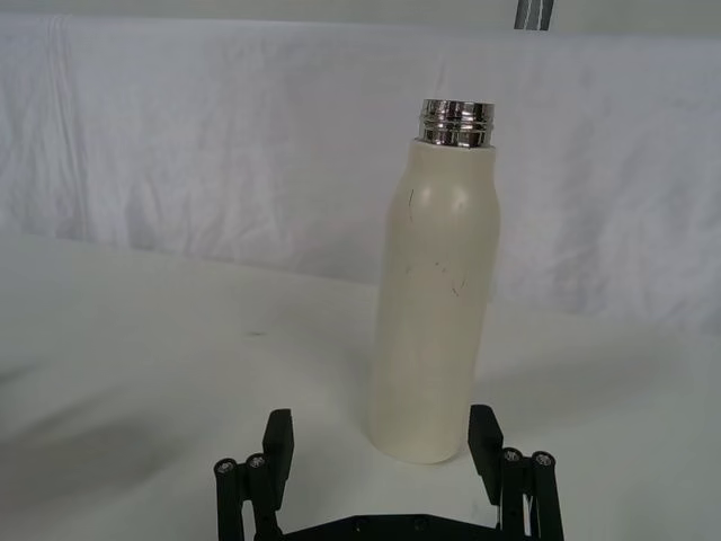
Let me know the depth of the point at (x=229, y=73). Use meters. 0.596
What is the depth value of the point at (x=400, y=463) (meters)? 0.307
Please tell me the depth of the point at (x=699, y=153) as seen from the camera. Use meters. 0.501
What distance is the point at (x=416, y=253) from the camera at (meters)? 0.252
